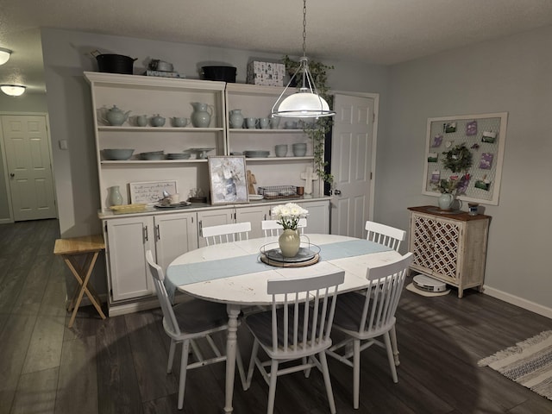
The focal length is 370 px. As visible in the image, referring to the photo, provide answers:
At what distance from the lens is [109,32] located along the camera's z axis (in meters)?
3.24

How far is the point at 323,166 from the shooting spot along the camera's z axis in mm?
4238

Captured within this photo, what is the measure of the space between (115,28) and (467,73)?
3.39 metres

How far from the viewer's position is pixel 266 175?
4195 millimetres

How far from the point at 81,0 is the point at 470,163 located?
368 centimetres

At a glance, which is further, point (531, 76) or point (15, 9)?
point (531, 76)

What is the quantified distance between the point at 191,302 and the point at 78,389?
0.85 metres

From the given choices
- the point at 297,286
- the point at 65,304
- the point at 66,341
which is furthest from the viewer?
the point at 65,304

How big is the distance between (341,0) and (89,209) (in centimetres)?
279

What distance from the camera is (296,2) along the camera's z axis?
258cm

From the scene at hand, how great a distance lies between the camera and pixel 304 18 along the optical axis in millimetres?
2664

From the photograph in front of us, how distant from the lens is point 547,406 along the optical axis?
212 centimetres

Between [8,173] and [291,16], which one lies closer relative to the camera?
[291,16]

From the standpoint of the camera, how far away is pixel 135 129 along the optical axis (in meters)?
3.37

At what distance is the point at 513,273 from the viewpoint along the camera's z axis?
3475 millimetres

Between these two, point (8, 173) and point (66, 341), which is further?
point (8, 173)

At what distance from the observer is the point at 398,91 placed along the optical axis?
462 centimetres

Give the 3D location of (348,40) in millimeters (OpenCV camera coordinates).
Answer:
(690, -1592, 3525)

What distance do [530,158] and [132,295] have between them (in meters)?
3.77

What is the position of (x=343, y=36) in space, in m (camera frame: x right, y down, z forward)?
(0.62, -1.57, 3.39)

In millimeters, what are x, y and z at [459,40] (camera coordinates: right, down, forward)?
(1776, -1608, 3562)

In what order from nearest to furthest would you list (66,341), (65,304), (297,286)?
(297,286)
(66,341)
(65,304)

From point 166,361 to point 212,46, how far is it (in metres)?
2.92
